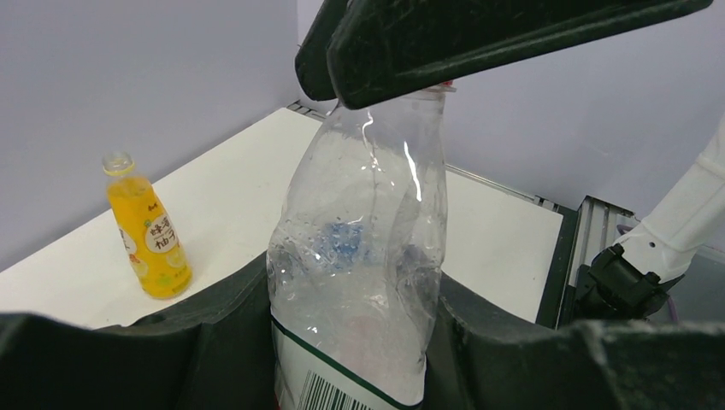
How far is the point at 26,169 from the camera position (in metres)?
0.521

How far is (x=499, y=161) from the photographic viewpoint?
31.92 inches

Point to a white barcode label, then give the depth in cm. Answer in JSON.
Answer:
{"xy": [329, 383], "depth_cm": 8.6}

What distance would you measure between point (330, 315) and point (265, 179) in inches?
26.78

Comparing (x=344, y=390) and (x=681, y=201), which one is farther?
(x=681, y=201)

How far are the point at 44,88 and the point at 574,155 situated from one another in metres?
0.885

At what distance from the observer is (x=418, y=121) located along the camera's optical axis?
0.294 feet

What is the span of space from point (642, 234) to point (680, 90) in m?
0.319

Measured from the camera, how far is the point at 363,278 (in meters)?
0.088

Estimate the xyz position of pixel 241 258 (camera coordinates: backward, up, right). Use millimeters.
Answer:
(-590, -78, -190)

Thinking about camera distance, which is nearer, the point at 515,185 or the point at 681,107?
the point at 681,107

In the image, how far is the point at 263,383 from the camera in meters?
0.105

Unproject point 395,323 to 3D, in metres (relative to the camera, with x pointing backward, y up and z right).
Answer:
(-0.086, -0.026, 0.008)

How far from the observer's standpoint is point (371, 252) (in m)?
0.089

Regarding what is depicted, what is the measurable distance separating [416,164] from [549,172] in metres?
0.783

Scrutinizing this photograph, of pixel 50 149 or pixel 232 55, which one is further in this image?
pixel 232 55

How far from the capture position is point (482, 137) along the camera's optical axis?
80.2 cm

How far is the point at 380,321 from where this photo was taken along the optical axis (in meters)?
0.085
